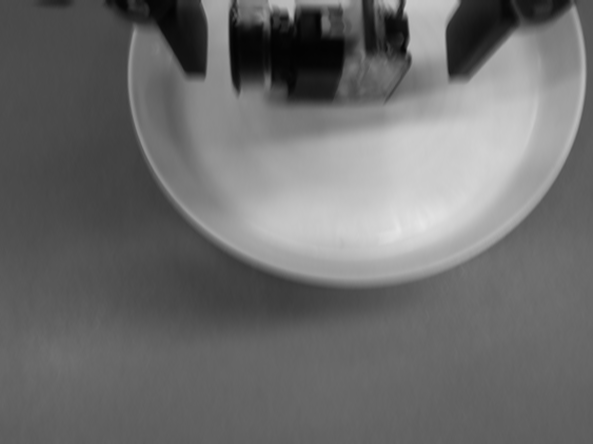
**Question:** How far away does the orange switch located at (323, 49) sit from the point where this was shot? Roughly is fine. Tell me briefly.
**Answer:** I'd estimate 15 cm.

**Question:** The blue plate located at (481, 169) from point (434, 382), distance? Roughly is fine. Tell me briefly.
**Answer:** About 9 cm, straight-line.

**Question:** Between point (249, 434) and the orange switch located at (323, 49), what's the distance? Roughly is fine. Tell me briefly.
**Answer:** Approximately 15 cm.

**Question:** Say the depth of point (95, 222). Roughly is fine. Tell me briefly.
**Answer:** Roughly 18 cm from the viewpoint.

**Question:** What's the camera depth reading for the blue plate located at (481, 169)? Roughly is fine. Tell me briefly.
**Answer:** It's 17 cm away.

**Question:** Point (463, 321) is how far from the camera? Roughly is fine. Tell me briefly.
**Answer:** I'd say 16 cm.

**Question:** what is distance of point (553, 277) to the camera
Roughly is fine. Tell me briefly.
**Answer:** Its depth is about 16 cm.

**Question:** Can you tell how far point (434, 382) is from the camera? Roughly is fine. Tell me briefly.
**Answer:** That's 16 cm.

